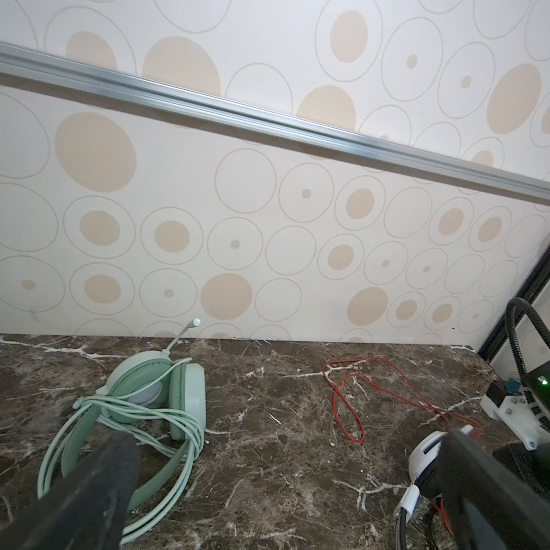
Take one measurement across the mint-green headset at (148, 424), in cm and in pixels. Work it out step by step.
Physical size ~ 16.0 cm
Edges: (93, 394), (199, 452)
Size in the image = sqrt((199 - 93)**2 + (452 - 394)**2) = 121 px
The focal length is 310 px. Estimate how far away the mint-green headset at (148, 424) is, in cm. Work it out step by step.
Distance from the camera = focal length * physical size / size in the image = 310 * 16.0 / 121 = 41.0 cm
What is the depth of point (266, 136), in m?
0.49
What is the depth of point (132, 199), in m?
0.50
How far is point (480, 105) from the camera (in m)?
0.54
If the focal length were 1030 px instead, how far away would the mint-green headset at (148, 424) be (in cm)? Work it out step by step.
Distance from the camera = focal length * physical size / size in the image = 1030 * 16.0 / 121 = 136.2 cm
